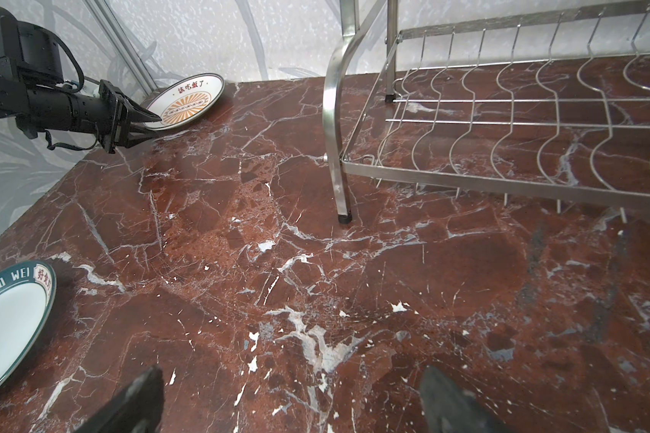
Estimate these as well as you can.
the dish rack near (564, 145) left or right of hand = Right
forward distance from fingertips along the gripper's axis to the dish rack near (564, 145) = 23 cm
